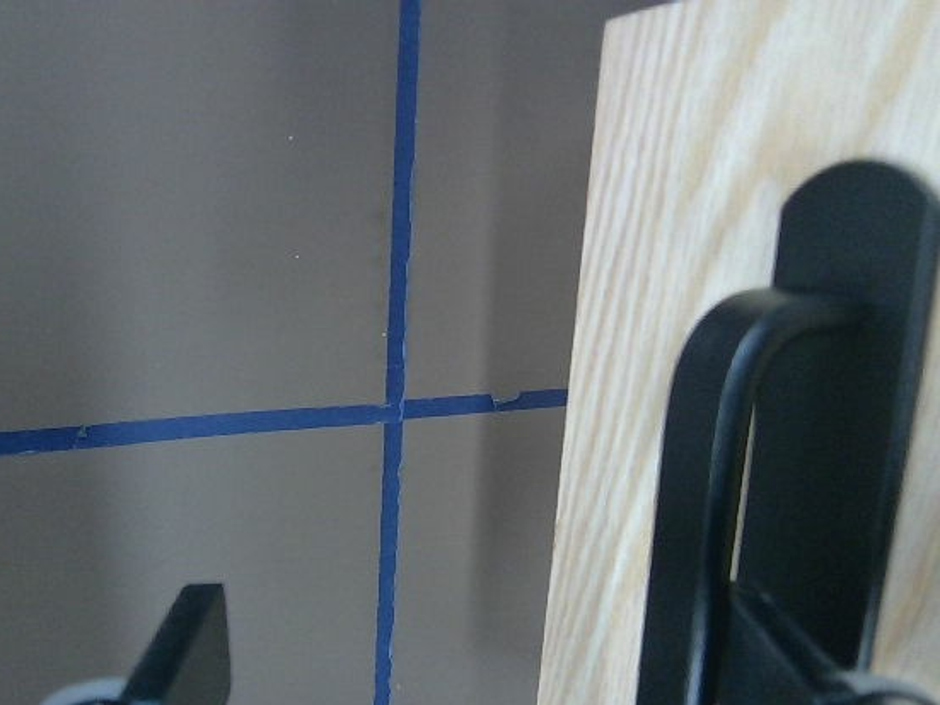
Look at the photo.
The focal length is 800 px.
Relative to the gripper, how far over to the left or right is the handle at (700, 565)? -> 3.8 centimeters to the right
